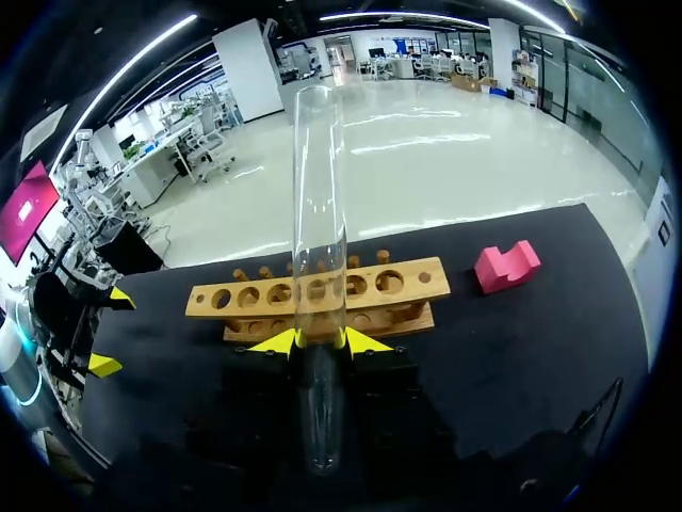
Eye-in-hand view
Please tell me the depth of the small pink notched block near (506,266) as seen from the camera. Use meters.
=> 0.194 meters
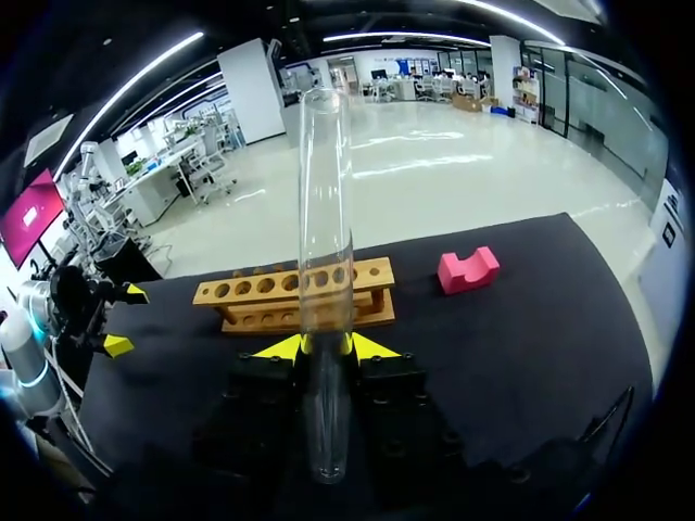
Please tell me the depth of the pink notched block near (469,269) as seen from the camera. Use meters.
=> 0.274 meters
